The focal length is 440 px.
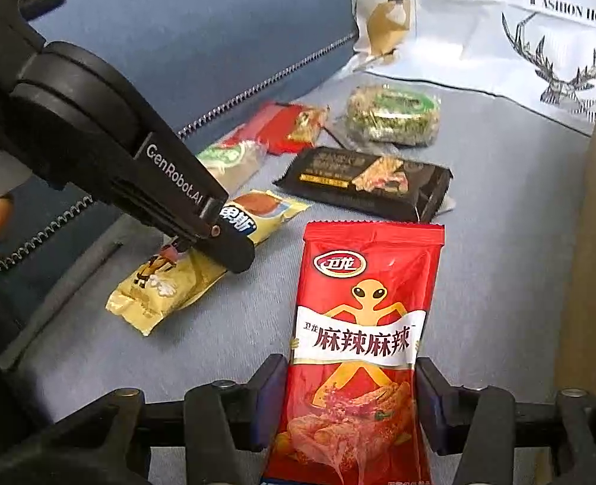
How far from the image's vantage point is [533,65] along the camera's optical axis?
48.9cm

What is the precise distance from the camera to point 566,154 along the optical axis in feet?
1.122

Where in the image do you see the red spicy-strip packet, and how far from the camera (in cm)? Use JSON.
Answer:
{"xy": [364, 339], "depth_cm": 14.9}

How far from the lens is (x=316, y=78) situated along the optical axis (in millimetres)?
500

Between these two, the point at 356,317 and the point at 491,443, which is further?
the point at 356,317

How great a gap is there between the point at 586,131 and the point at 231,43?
1.148 feet

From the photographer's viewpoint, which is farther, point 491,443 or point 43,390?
point 43,390

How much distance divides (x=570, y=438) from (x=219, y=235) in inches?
6.31

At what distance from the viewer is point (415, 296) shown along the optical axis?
157 millimetres

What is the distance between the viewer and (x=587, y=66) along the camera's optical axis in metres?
0.450

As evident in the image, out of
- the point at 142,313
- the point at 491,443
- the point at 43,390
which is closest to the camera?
the point at 491,443

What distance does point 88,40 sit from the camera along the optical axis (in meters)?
0.262

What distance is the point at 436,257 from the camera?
6.63 inches

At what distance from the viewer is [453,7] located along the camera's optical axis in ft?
1.695

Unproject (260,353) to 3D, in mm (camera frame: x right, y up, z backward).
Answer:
(-20, -58, -227)

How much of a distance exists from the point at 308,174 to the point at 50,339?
0.211m

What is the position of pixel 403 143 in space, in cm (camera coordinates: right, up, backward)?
(8.6, 8.2, -35.2)

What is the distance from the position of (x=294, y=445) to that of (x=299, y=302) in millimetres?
54
